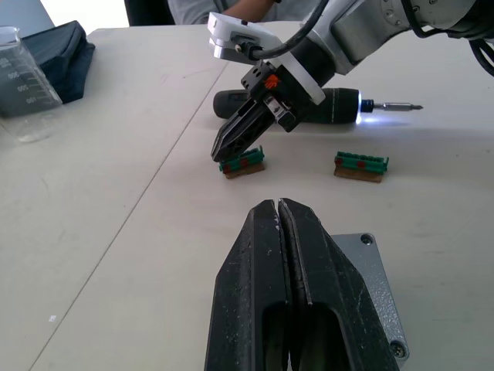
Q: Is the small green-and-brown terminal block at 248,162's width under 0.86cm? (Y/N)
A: N
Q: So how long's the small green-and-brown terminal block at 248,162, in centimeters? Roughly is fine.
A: 4
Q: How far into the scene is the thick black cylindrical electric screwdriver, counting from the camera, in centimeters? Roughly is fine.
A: 31
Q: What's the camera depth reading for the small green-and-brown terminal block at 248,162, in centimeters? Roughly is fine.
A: 30
